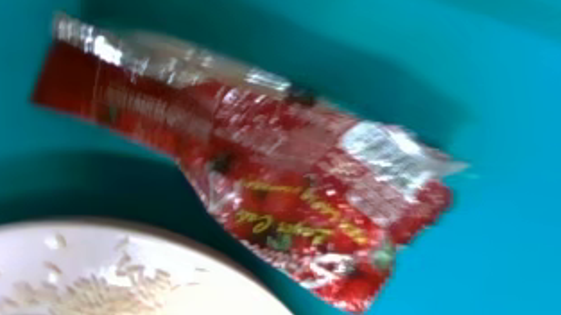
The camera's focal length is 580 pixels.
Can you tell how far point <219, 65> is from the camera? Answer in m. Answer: Approximately 0.167 metres
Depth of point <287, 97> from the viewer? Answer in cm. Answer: Approximately 16.8 centimetres
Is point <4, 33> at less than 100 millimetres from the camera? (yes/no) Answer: No
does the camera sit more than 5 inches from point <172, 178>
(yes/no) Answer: Yes
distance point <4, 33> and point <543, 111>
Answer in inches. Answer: Approximately 7.1 inches
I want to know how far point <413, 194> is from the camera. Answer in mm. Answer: Approximately 177 millimetres
